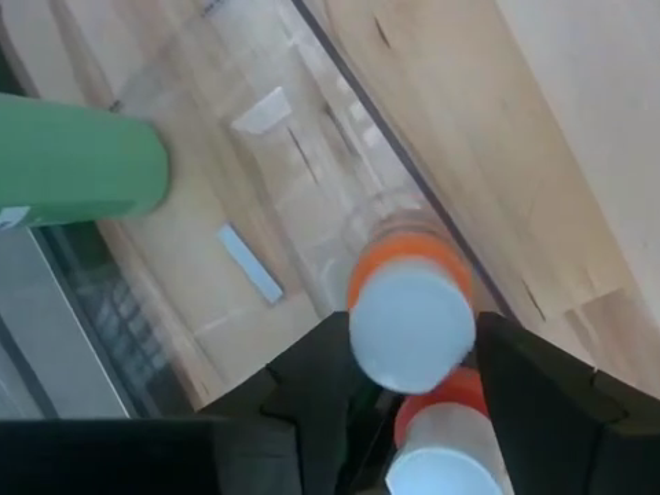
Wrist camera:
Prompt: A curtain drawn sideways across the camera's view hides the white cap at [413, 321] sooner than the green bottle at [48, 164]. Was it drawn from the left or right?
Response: right

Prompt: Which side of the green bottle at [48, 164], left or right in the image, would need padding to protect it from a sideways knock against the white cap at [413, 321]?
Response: right

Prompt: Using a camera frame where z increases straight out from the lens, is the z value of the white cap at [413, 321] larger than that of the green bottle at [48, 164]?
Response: no

